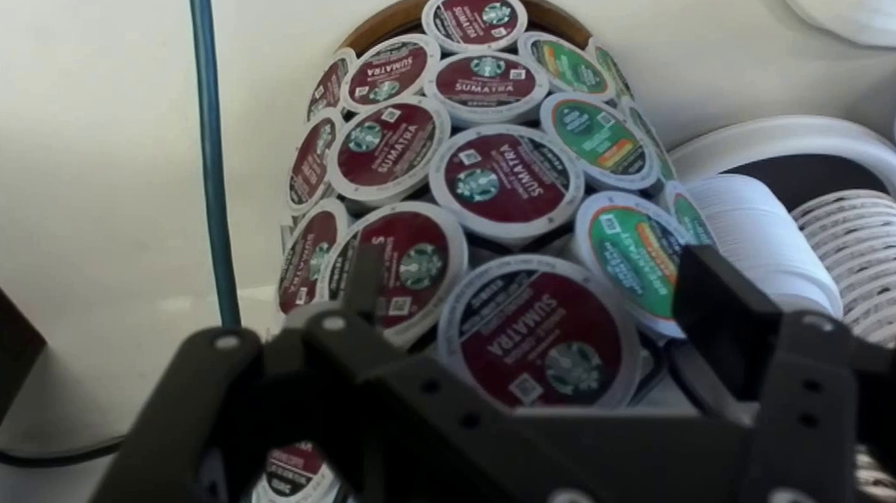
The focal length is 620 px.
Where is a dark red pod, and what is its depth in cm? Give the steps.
Position in the image: (541, 341)
Edges: (438, 332), (636, 331)
Span in pixels = sqrt((636 - 438)^2 + (332 - 331)^2) = 198 px
Real span: about 5.1 cm
Depth = focal length * real span / span in pixels = 620 * 5.1 / 198 = 16.0 cm
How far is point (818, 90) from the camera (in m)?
0.385
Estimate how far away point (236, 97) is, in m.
0.381
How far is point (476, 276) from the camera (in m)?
0.171
